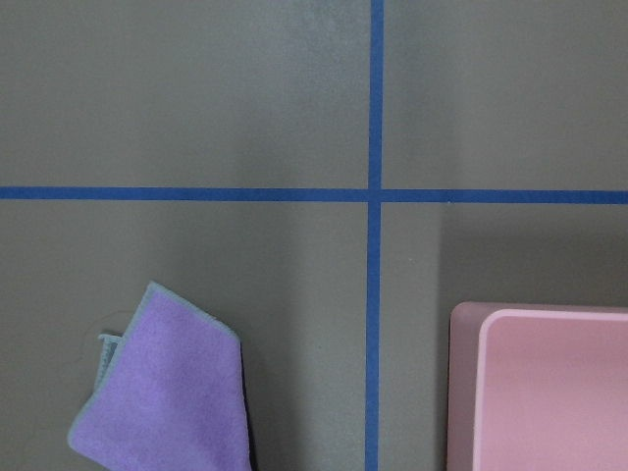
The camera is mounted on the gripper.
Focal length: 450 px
(1) depth from camera for the point at [451, 415]
Give it in cm. Leave out the unit.
Solution: 32.0
(2) Find the depth of the point at [58, 54]. Give it in cm. Leave out the unit.
Solution: 36.5
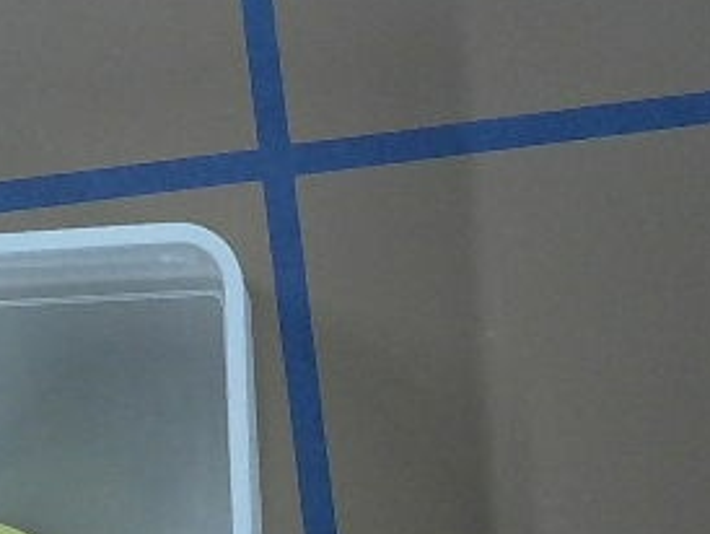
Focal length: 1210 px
(3) depth from camera for the point at [454, 519]
Give it in cm. Leave out the unit.
Solution: 37.3
(4) Find the depth of the point at [45, 366]. Give it in cm. Leave out the unit.
Solution: 37.5
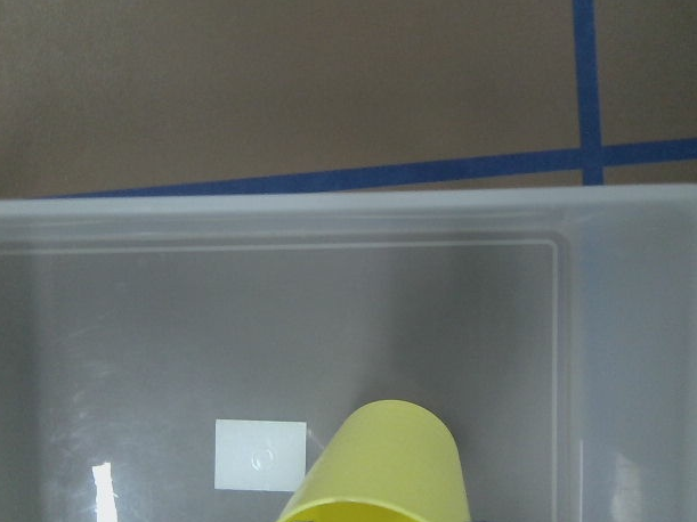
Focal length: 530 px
(5) depth from camera for the point at [515, 215]
Give it in cm. Leave out the unit.
Solution: 25.3
(6) Find the depth of the point at [280, 7]. Give it in cm. Leave out the unit.
Solution: 25.3
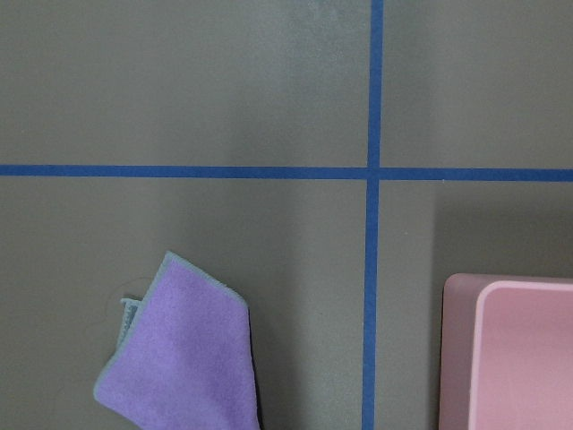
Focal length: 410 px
(7) depth from camera for the point at [323, 66]
Give it in cm. Leave out the unit.
Solution: 34.7
(8) Find the depth of the point at [436, 191]. Give it in cm. Leave out the unit.
Solution: 33.7
